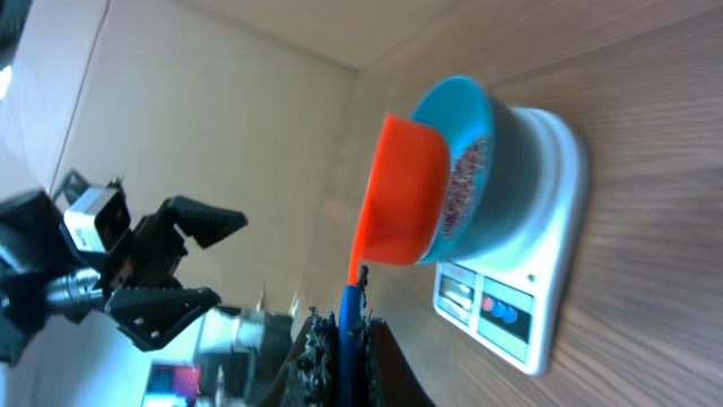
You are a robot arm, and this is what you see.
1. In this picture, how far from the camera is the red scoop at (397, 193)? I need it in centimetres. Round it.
The range from the camera to the red scoop at (397, 193) is 13 centimetres.
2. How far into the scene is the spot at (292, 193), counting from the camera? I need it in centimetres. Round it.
The camera is separated from the spot at (292, 193) by 109 centimetres.
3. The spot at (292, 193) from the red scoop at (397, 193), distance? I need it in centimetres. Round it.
The segment joining the spot at (292, 193) and the red scoop at (397, 193) has a length of 98 centimetres.
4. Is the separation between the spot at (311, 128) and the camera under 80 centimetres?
no
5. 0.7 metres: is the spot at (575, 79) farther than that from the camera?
no
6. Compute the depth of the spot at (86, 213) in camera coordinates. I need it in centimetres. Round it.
The depth of the spot at (86, 213) is 28 centimetres.
